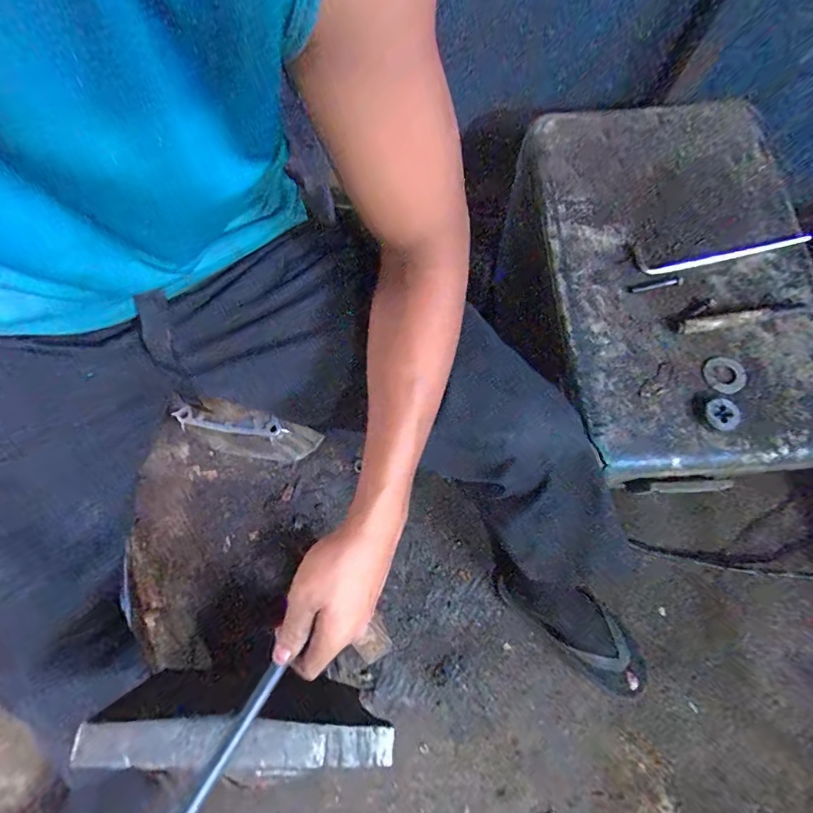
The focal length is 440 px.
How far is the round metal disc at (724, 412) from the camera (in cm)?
47.1
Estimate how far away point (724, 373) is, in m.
0.492
